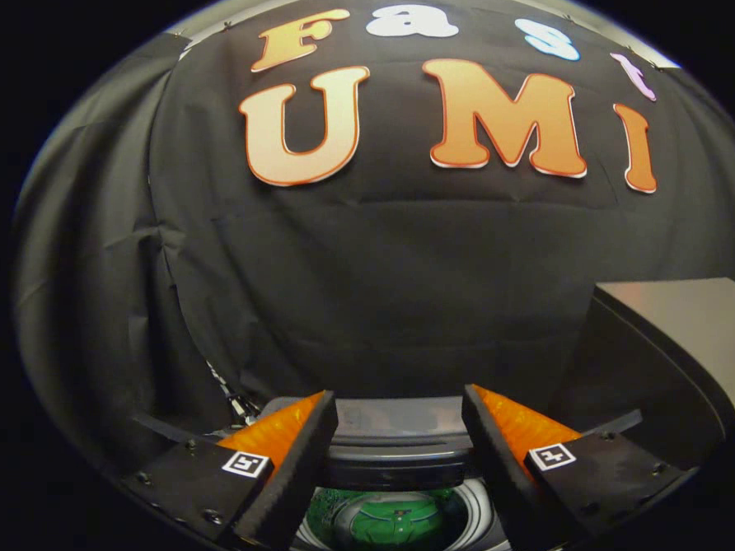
(1) From the camera's point of view, how much farther is the spot at (188, 296) than the spot at (552, 275)? Answer in a sentence.
Solution: The range offset of the spot at (188, 296) beyond the spot at (552, 275) is 9.1 centimetres.
(2) From the camera's point of view, how much farther is the spot at (355, 394) than the spot at (381, 281)? Answer in a sentence.
Solution: The range offset of the spot at (355, 394) beyond the spot at (381, 281) is 14.7 centimetres.
(3) From the camera's point of view, how much farther is the spot at (331, 293) than the spot at (509, 165)? Answer in a sentence.
Solution: The range offset of the spot at (331, 293) beyond the spot at (509, 165) is 18.3 centimetres.
(4) What's the distance to the spot at (308, 119) from the camera position? Answer in a sentence.
Solution: Measured from the camera, the spot at (308, 119) is 48.7 centimetres away.
(5) What's the length of the vector from the spot at (331, 293) to the spot at (188, 296)? Answer in a sentence.
Solution: The direct distance between the spot at (331, 293) and the spot at (188, 296) works out to 41.7 centimetres.
